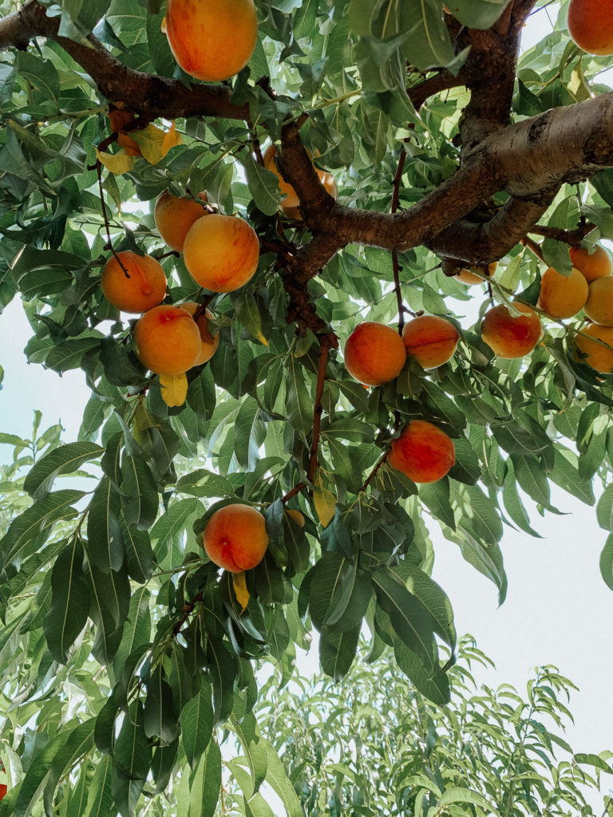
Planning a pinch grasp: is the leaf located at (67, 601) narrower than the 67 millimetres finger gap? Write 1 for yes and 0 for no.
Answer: 1
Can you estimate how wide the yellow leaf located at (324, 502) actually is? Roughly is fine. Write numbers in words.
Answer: Twenty-one millimetres
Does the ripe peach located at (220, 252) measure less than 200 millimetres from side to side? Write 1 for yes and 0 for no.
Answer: 1
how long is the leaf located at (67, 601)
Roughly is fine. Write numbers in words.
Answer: One hundred twenty-seven millimetres
